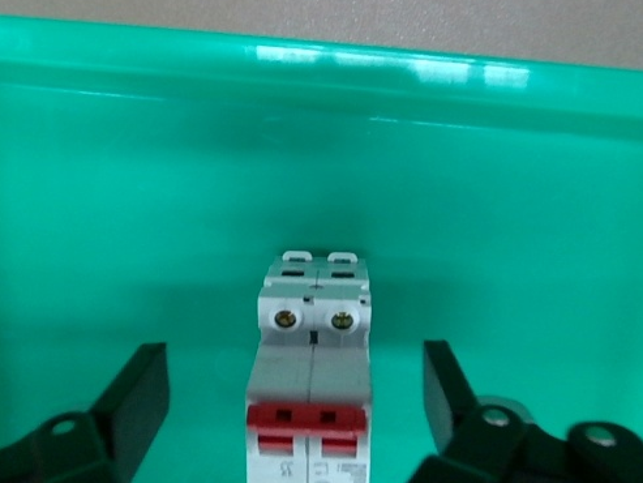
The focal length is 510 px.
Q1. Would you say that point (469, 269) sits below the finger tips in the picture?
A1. No.

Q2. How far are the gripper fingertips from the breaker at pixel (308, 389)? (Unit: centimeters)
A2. Approx. 2.5 centimeters.

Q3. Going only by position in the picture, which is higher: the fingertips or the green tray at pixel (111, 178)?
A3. The green tray at pixel (111, 178).

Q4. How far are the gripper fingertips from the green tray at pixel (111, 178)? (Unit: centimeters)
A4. Approx. 9.7 centimeters.

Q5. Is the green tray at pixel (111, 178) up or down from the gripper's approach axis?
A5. Up.

